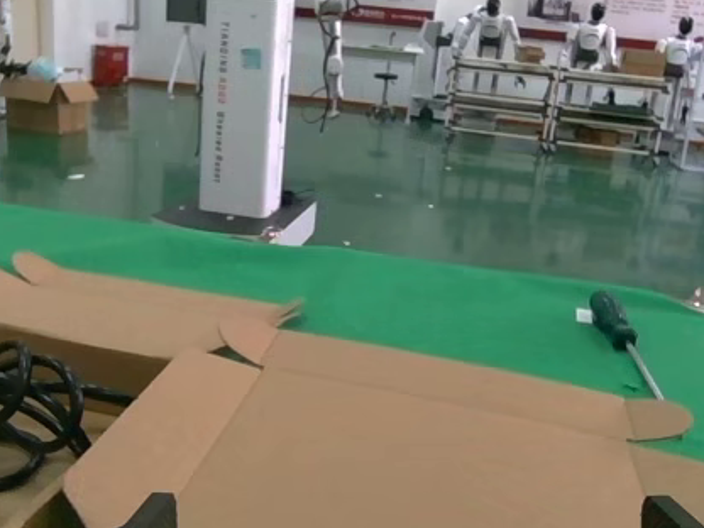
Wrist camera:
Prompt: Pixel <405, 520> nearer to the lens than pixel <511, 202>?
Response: yes

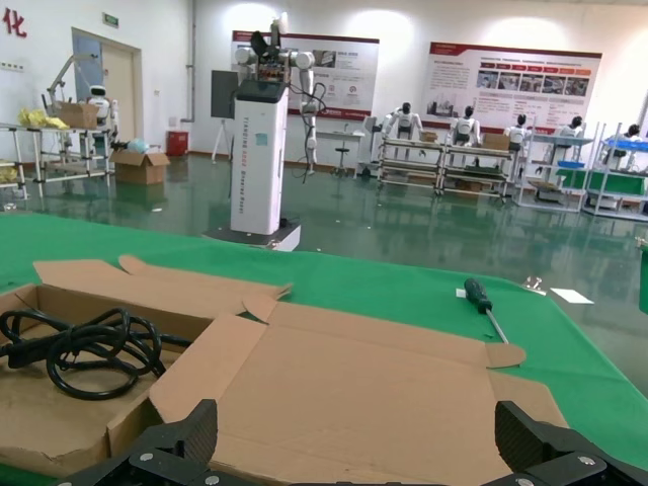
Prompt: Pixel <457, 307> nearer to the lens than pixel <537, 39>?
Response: yes

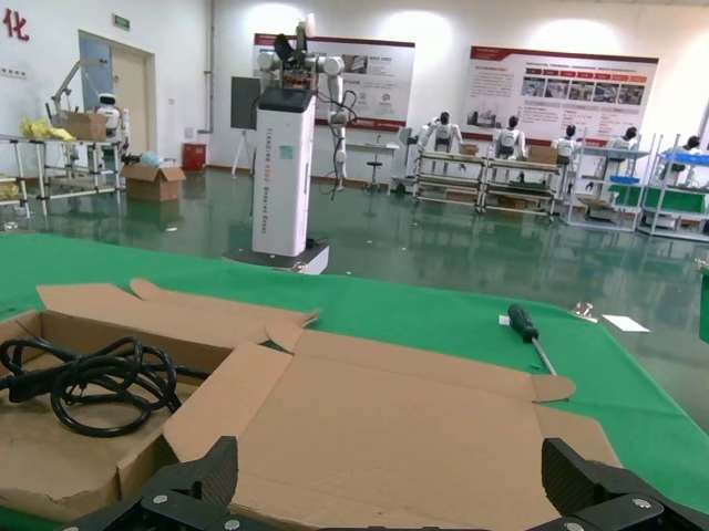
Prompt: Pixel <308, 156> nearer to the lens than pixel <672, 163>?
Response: yes

